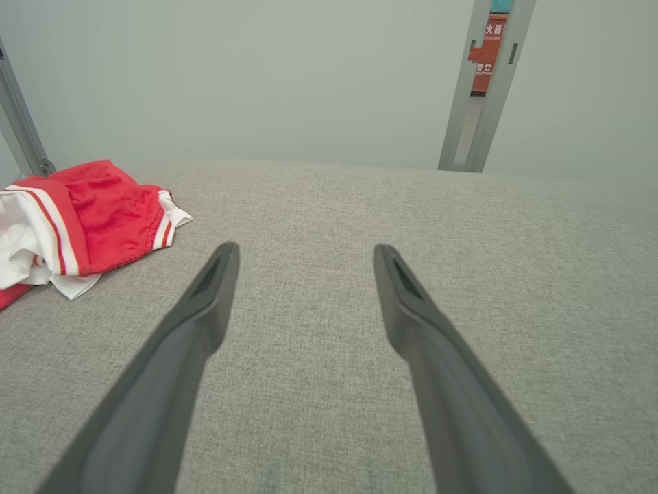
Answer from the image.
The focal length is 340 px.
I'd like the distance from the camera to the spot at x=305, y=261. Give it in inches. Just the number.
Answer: 10.8
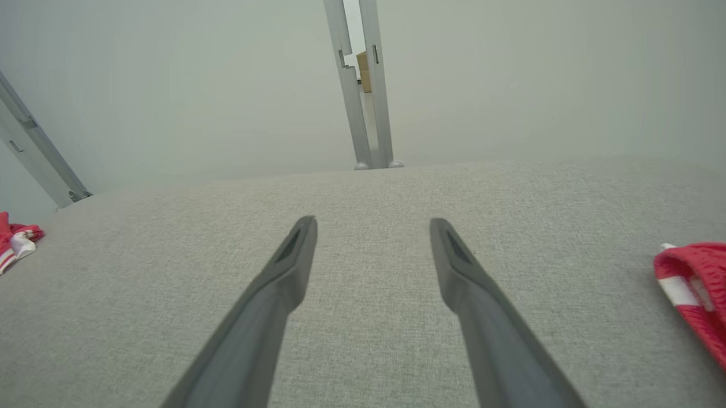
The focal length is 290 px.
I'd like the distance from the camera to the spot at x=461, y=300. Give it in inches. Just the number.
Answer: 3.1
